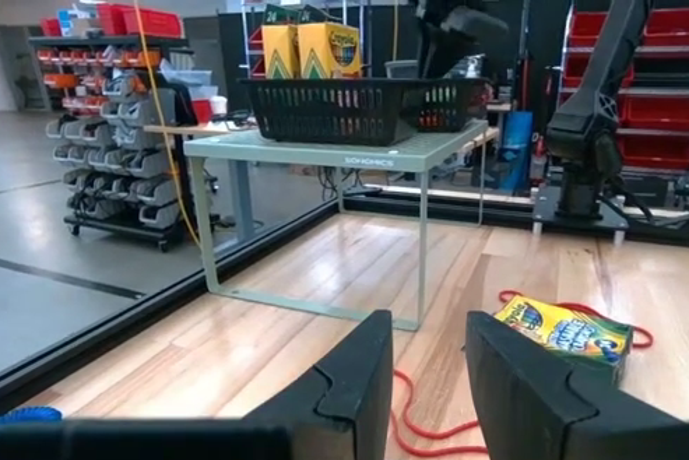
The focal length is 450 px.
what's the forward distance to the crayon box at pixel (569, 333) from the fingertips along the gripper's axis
21.2 centimetres.
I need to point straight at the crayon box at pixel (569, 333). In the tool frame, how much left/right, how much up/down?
Right: 12.7 centimetres; down: 12.1 centimetres.
